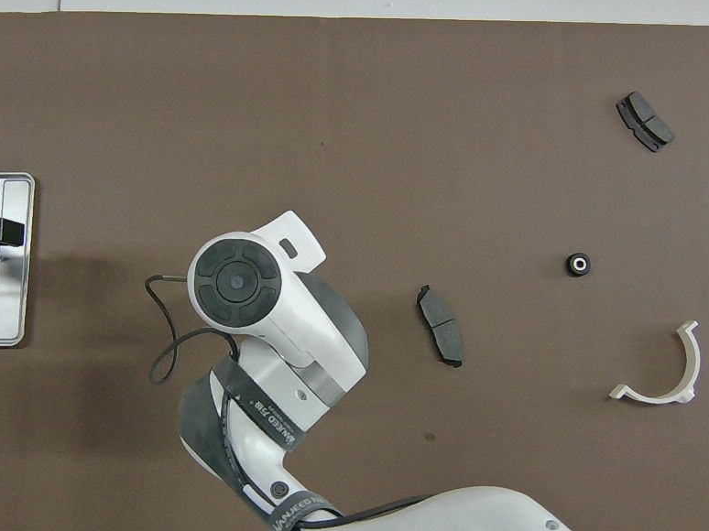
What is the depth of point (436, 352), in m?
0.86
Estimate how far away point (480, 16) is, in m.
0.93
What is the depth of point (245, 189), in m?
0.89
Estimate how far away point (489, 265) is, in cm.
88.6
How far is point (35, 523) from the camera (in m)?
0.82
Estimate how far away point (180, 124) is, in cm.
90.1
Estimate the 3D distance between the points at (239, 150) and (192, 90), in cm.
11.7
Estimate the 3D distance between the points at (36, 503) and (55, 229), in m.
0.37
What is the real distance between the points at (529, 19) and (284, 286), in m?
0.67
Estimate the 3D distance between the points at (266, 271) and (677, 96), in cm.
75.4
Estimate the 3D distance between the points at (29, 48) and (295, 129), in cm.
41.0
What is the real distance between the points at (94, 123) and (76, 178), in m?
0.08
